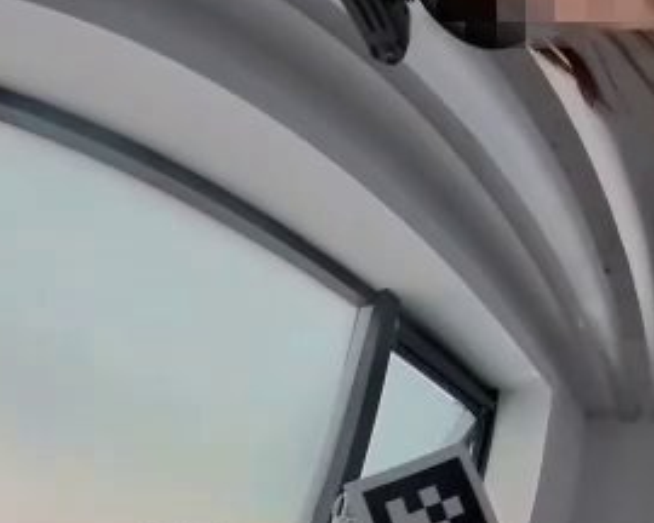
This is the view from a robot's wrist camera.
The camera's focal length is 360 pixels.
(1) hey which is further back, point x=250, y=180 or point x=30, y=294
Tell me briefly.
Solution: Of point x=250, y=180 and point x=30, y=294, the one with the larger depth is point x=250, y=180.
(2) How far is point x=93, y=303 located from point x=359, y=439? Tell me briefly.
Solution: The distance of point x=93, y=303 from point x=359, y=439 is about 84.2 cm.
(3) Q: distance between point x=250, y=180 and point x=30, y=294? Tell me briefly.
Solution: The direct distance between point x=250, y=180 and point x=30, y=294 works out to 60.8 cm.
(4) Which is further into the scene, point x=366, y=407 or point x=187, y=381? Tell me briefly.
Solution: Looking at point x=366, y=407 and point x=187, y=381, the one further back is point x=366, y=407.
